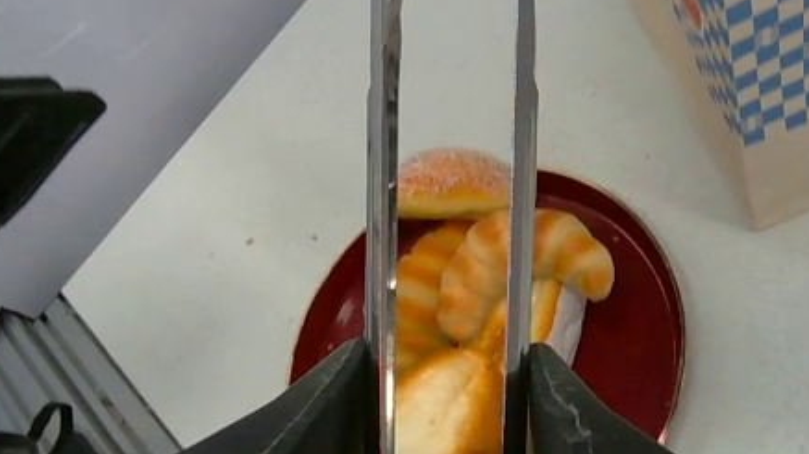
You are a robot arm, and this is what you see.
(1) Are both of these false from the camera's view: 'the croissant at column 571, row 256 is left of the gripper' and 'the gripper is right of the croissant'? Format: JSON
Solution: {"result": "yes"}
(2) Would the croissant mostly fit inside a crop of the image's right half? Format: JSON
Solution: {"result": "yes"}
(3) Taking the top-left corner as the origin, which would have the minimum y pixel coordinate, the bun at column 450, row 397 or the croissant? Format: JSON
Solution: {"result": "the croissant"}
